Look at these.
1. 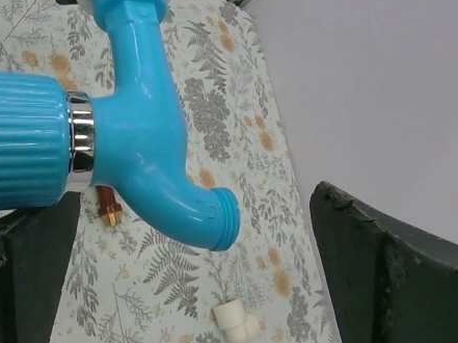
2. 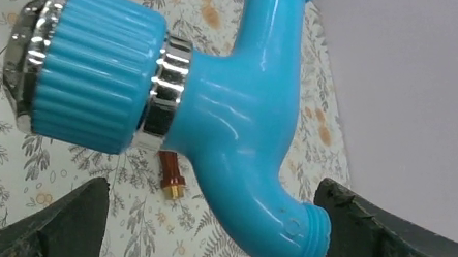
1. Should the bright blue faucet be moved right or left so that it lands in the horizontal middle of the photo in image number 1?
right
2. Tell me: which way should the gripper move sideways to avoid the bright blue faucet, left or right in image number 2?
right
